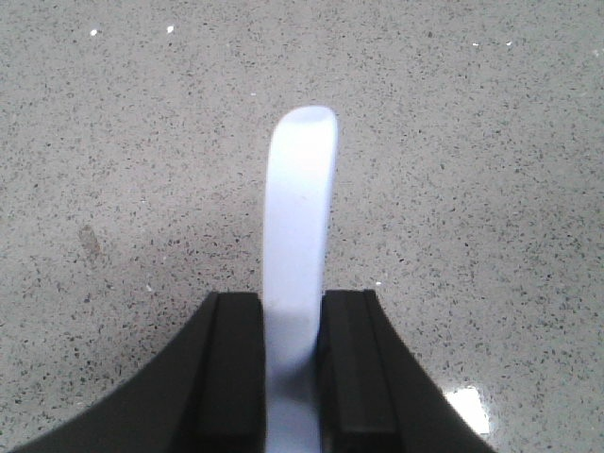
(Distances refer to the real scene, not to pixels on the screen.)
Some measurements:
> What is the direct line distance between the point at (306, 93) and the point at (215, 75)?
6.6 cm.
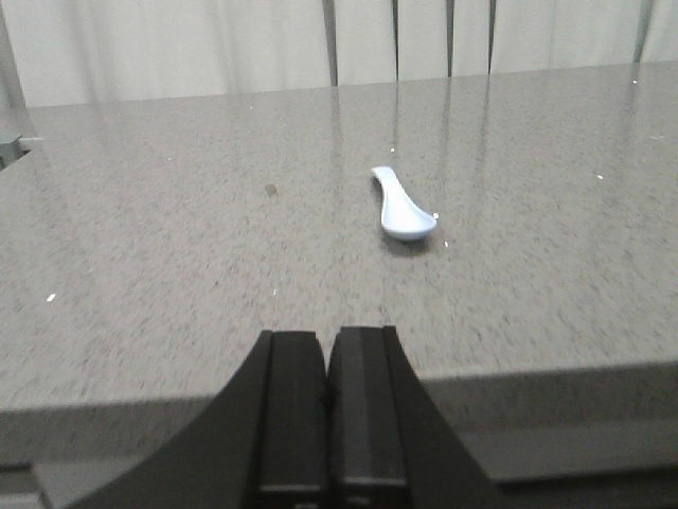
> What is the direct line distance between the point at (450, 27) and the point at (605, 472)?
66.8 cm.
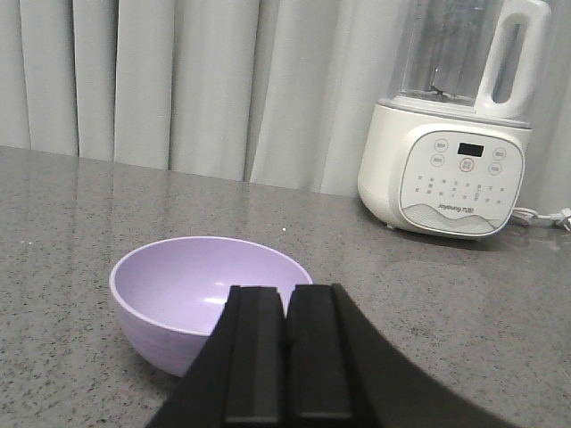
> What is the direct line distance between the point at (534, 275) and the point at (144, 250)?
46.4 cm.
